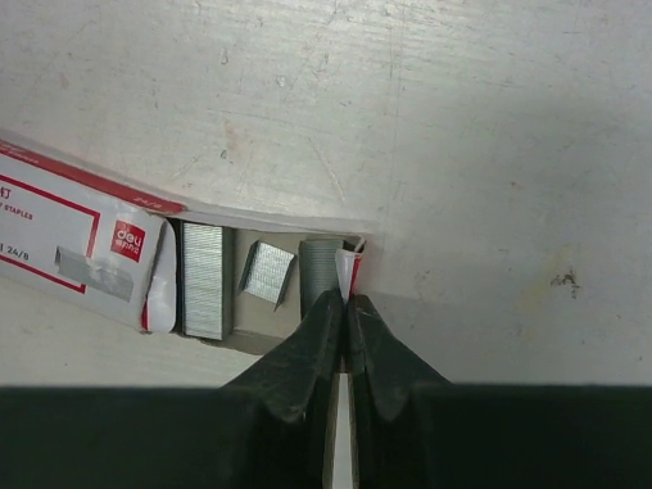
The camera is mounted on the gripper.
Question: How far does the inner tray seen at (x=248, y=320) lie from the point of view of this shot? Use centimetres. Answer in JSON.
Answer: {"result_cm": 15.9}

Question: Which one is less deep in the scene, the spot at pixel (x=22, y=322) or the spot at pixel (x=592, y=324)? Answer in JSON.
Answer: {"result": "spot at pixel (x=592, y=324)"}

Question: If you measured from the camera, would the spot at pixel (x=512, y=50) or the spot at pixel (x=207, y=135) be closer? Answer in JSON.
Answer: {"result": "spot at pixel (x=512, y=50)"}

